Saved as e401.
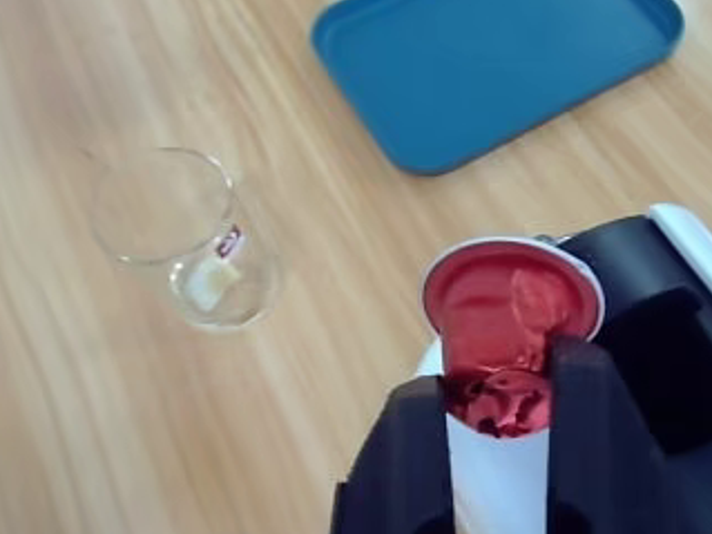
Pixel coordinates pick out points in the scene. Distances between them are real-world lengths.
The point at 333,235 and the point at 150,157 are 14.6 centimeters apart.
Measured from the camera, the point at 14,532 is 38.6 centimeters away.
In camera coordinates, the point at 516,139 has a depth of 45.7 centimeters.
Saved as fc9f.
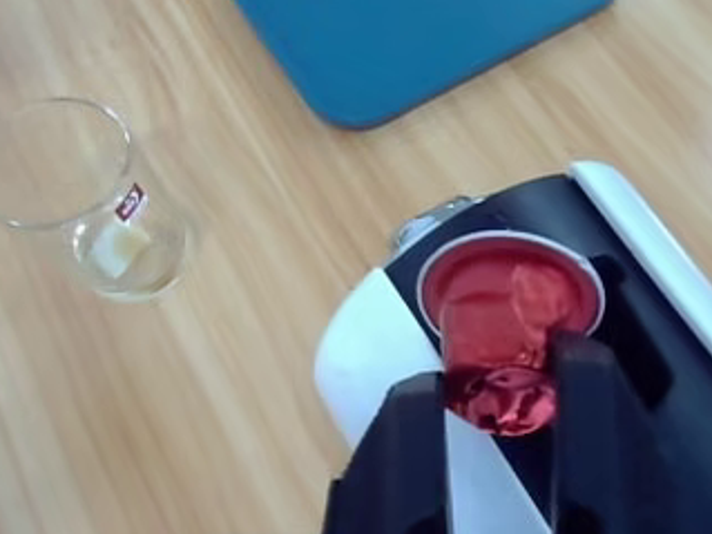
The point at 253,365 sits 37.7 centimeters from the camera.
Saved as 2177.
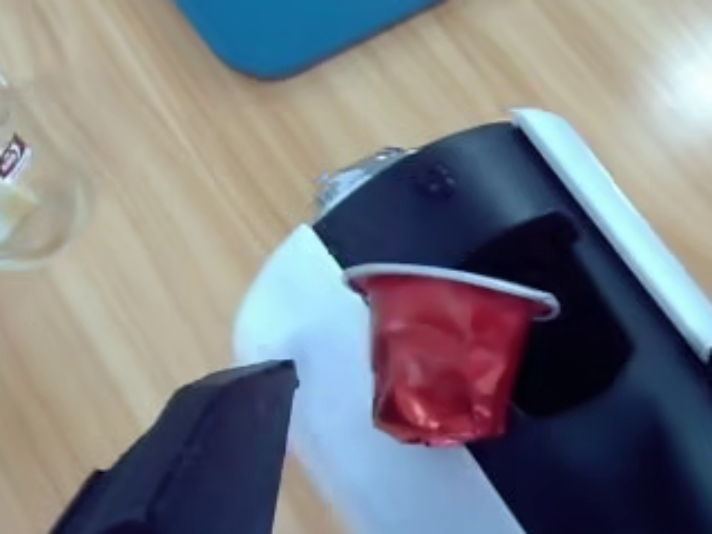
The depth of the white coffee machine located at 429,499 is 11.8 centimeters.
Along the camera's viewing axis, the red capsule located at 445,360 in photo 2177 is 11.1 centimeters out.
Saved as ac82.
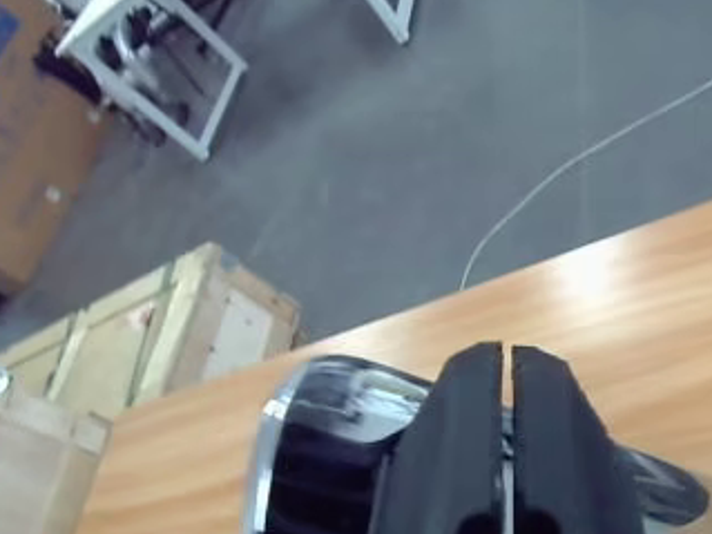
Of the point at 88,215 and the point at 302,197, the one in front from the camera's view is the point at 302,197.
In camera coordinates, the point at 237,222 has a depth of 296.3 centimeters.
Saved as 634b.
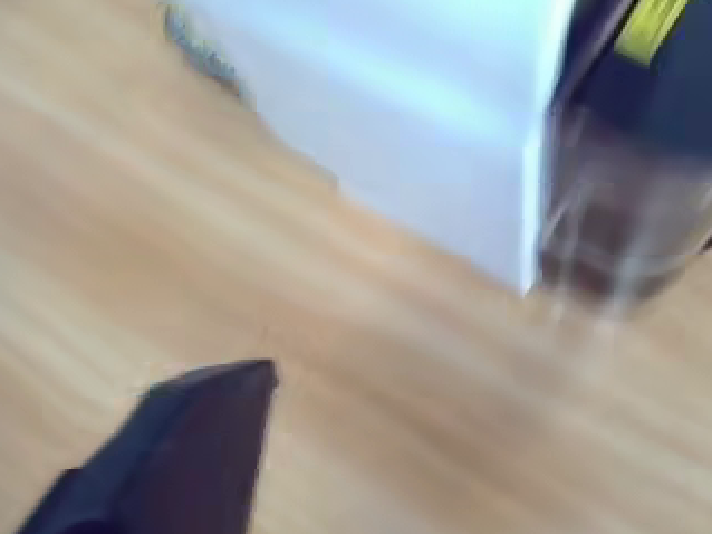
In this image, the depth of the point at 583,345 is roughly 34.6 centimeters.
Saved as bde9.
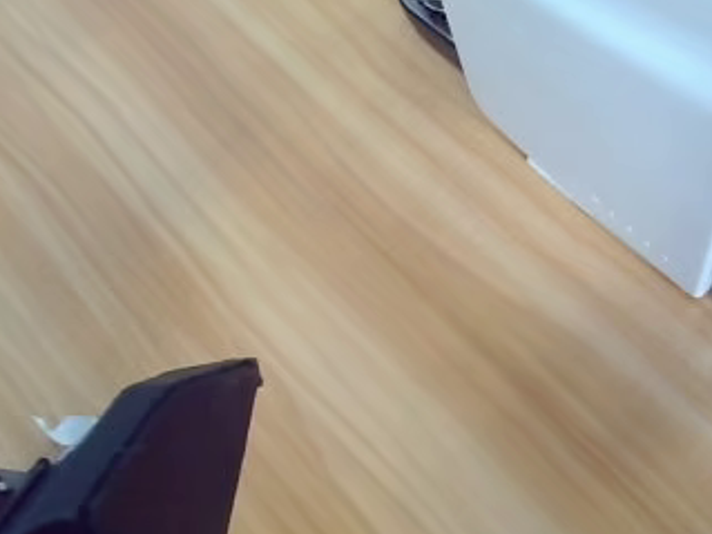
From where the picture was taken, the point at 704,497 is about 27.5 centimeters away.
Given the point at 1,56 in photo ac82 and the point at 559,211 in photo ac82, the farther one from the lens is the point at 1,56 in photo ac82.
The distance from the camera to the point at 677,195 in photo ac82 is 147.2 centimeters.
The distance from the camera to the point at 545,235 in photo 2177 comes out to 13.3 centimeters.
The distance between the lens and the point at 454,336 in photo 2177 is 11.2 centimeters.
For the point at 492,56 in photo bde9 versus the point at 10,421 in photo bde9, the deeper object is the point at 10,421 in photo bde9.
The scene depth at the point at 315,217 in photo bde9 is 41.5 centimeters.
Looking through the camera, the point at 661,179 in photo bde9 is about 26.0 centimeters away.
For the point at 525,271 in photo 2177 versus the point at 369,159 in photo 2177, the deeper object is the point at 369,159 in photo 2177.
